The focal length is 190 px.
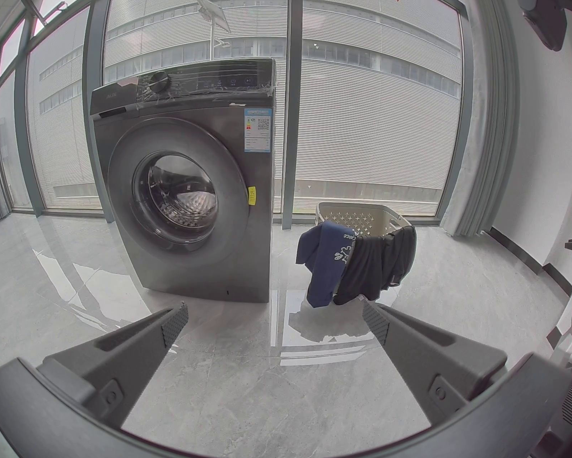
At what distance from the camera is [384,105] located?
107.1 cm

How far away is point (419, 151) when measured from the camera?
4.108 ft

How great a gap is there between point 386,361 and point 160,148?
0.999 m

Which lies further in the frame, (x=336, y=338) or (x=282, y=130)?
(x=282, y=130)

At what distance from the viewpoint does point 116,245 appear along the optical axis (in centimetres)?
96.5

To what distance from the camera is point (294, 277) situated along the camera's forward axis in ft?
3.013

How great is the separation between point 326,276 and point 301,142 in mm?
915

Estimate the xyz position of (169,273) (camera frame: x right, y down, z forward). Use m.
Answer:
(-0.460, 0.186, 0.658)

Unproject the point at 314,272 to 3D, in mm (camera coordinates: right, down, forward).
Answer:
(104, 159, 681)

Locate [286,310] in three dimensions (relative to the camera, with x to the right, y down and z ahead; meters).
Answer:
(0.003, 0.336, 0.746)

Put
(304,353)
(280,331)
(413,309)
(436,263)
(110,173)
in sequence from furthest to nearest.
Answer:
1. (436,263)
2. (413,309)
3. (280,331)
4. (304,353)
5. (110,173)

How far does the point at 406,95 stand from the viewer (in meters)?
1.032

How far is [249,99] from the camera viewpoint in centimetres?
37.8

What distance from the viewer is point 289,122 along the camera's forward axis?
96.1 cm

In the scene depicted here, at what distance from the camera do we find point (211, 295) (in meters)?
0.721

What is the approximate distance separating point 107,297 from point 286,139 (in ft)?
4.134

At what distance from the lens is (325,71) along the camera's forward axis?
946 millimetres

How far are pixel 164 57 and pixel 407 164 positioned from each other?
194.3 centimetres

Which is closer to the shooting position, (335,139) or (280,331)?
(280,331)

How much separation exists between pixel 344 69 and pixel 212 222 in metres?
1.251

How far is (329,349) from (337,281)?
0.817 feet

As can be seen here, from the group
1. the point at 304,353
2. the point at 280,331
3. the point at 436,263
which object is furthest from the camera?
the point at 436,263

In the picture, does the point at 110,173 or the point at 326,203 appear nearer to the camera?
the point at 110,173
